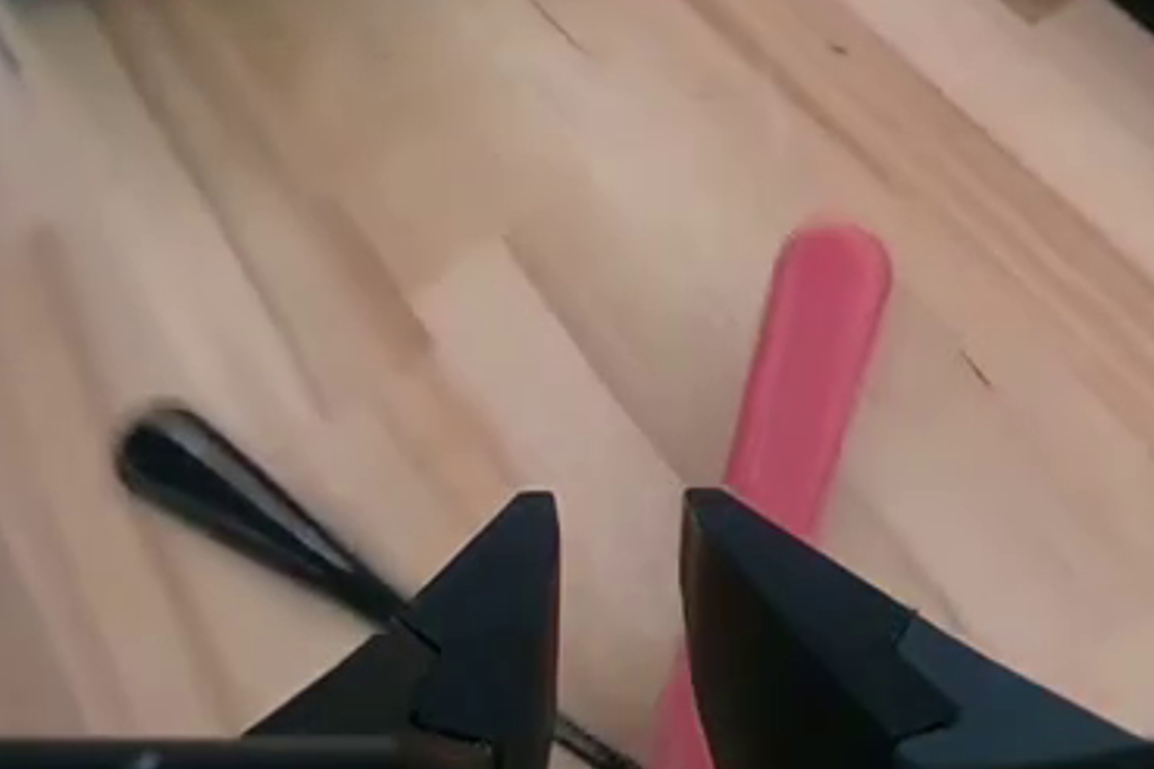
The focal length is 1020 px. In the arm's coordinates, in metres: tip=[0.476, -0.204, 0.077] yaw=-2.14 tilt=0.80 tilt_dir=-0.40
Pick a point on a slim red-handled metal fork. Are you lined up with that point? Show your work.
Slim red-handled metal fork: at (783, 439)
Where the gripper would land if lowered vertically: (666, 634)
Error right in the image ≈ 0.022 m
Error up in the image ≈ 0.027 m
Image right, in the arm's axes = (cos(yaw), sin(yaw)) = (cos(-2.14), sin(-2.14)) = (-0.539, -0.842)
Image up, in the arm's axes = (-sin(yaw), cos(yaw)) = (0.842, -0.539)
Move = error right × image right + error up × image up = 0.022 × (-0.539, -0.842) + 0.027 × (0.842, -0.539) = (0.011, -0.033) m
Target = tip + move = (0.476, -0.204) + (0.011, -0.033) = (0.487, -0.237) m
Length of the move = √(0.011² + (-0.033)²) = 0.035 m
Lined up (within 0.02 m)? 0.035 ≥ 0.02, so no
